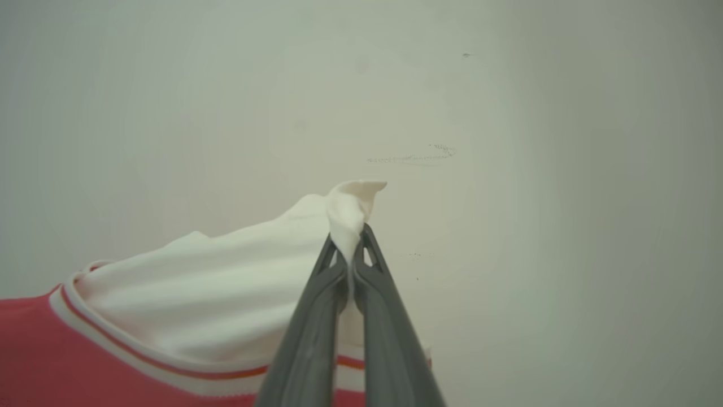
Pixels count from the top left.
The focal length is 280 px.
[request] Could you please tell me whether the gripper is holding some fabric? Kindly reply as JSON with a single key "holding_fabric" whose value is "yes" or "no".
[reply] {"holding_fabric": "yes"}
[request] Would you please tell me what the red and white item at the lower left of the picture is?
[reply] It is a piece of fabric that looks like a garment, red and white with striped trim.
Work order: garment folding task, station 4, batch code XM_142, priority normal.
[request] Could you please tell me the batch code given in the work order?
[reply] The batch code in the work order is XM_142.
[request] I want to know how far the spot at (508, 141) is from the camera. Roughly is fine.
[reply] 12 inches
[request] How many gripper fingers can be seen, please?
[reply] Two gripper fingers.
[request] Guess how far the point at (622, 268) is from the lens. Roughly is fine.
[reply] 12 inches
